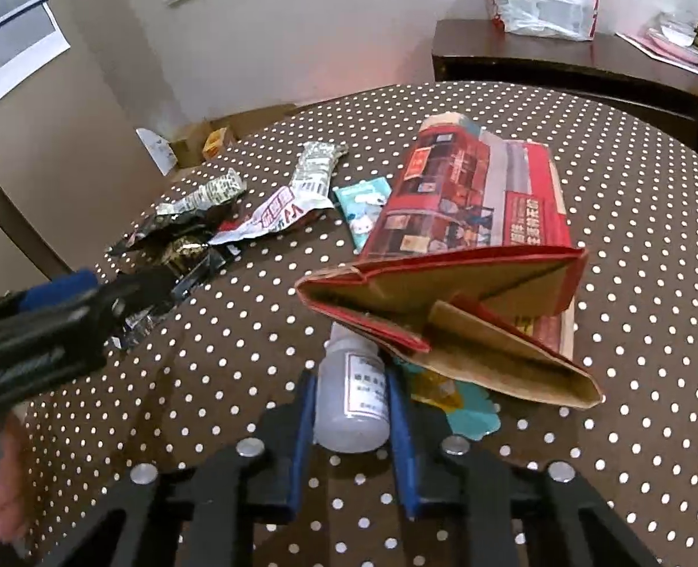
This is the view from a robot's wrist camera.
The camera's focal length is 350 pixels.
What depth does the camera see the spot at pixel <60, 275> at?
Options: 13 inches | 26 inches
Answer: 26 inches
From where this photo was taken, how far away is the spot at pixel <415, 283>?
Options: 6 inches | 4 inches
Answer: 4 inches
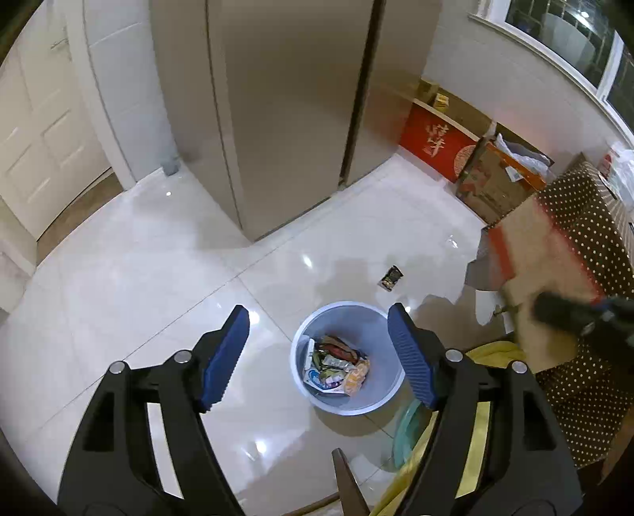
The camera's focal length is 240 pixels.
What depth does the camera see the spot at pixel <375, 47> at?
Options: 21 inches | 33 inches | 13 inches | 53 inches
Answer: 21 inches
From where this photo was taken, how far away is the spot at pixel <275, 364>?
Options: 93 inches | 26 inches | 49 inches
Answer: 26 inches
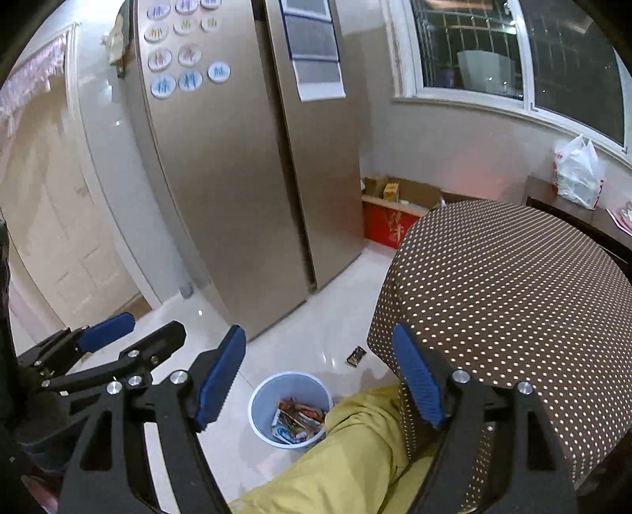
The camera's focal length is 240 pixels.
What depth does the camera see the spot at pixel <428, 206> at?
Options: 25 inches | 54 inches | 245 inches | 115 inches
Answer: 54 inches
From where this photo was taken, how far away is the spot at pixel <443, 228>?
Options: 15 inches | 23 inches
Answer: 15 inches
